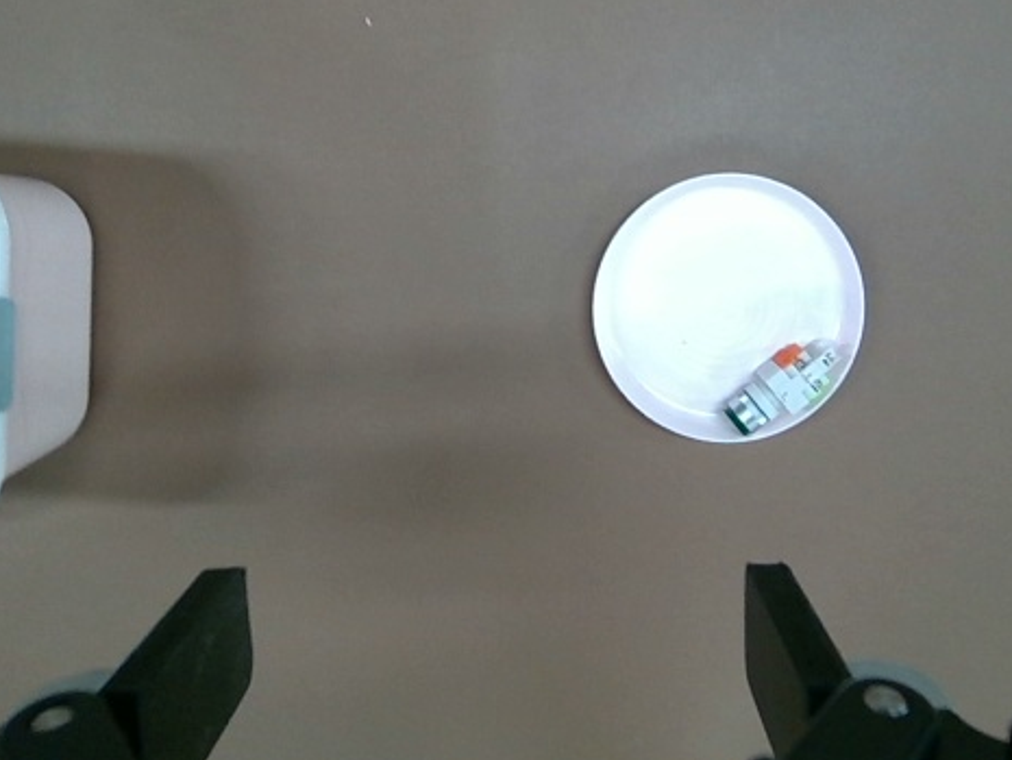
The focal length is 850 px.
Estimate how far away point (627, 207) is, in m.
0.596
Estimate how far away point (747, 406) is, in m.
0.578
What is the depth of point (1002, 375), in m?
0.596
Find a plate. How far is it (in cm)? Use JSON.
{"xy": [730, 268], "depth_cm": 59.6}
